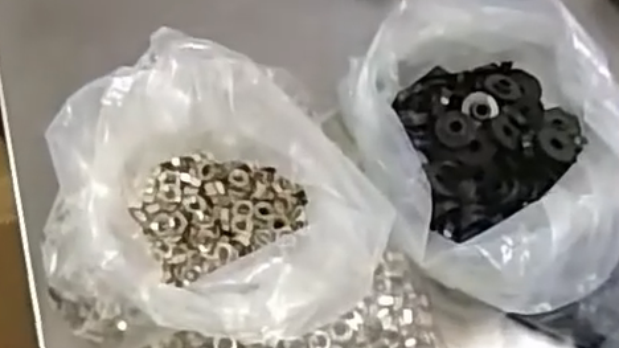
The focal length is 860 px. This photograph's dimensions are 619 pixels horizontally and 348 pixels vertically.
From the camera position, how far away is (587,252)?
368 mm

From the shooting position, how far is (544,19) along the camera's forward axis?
0.392m

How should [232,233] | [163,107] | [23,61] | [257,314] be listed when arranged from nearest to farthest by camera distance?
[257,314], [163,107], [232,233], [23,61]

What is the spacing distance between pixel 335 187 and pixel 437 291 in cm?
7.6

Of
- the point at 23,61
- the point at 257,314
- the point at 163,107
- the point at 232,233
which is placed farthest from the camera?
the point at 23,61

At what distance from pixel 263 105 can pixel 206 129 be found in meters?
0.026

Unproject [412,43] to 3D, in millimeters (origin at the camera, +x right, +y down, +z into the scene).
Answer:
(47, -61, 403)

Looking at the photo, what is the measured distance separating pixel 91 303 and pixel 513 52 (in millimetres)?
229

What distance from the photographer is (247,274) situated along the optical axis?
325 mm

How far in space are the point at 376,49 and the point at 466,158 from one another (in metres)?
0.071

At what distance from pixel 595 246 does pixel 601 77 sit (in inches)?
2.85

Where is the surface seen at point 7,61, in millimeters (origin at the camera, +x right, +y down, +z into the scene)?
(-158, -59, 442)

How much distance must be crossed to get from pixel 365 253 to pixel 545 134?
0.142 m

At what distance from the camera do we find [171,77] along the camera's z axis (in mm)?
350

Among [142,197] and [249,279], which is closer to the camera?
[249,279]

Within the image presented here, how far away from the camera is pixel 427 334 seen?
14.92 inches

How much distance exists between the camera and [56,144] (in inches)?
13.48

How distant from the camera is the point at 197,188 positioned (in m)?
0.390

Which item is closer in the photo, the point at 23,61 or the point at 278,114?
the point at 278,114

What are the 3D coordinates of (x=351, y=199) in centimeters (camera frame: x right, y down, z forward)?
(1.6, 1.0, 34.1)

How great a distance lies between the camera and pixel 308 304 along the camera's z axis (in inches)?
12.77

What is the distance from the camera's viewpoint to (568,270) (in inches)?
14.47

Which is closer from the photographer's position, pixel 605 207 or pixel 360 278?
pixel 360 278
